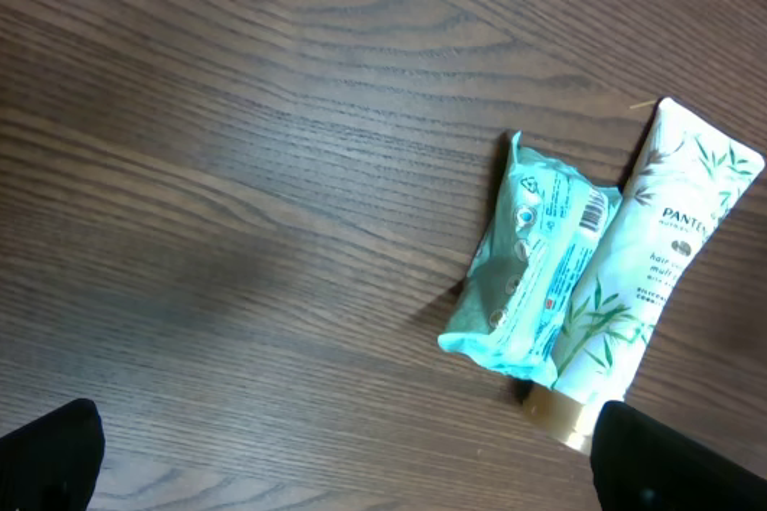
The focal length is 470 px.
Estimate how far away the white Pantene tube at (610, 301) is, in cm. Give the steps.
Real span ≈ 20.9 cm
Edge pixels: (537, 422), (715, 129)
Span in the image = √((715 − 537)² + (422 − 129)²) = 343 px
Depth = focal length × real span ÷ span in the image = 470 × 20.9 ÷ 343 = 28.6 cm
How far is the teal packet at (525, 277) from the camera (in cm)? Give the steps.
Real span ≈ 12.0 cm
Edge pixels: (492, 369), (567, 166)
Span in the image = √((567 − 492)² + (369 − 166)²) = 216 px
Depth = focal length × real span ÷ span in the image = 470 × 12.0 ÷ 216 = 26.1 cm
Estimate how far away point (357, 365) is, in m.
0.272
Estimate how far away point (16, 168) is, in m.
0.210
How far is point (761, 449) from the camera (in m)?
0.375
